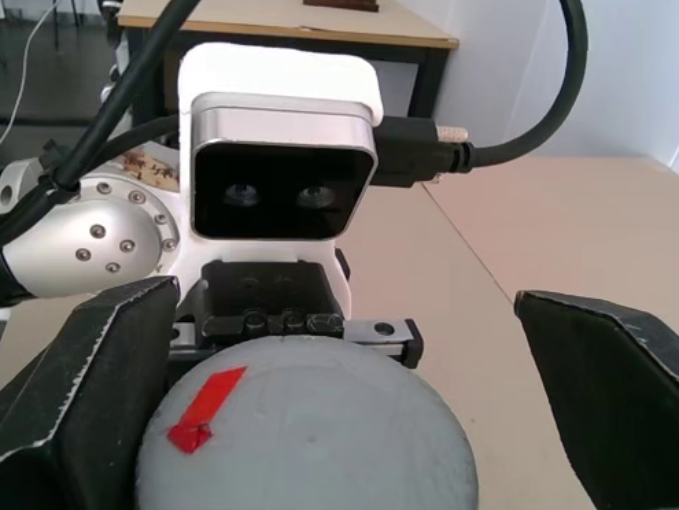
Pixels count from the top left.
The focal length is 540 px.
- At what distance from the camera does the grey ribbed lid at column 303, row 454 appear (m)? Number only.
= 0.071
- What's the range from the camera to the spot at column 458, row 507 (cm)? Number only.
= 7.2
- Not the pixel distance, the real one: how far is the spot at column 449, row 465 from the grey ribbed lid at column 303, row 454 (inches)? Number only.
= 0.8
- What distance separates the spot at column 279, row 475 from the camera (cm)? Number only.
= 6.8
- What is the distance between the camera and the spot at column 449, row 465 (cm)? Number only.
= 7.7
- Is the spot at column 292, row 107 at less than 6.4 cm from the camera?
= no
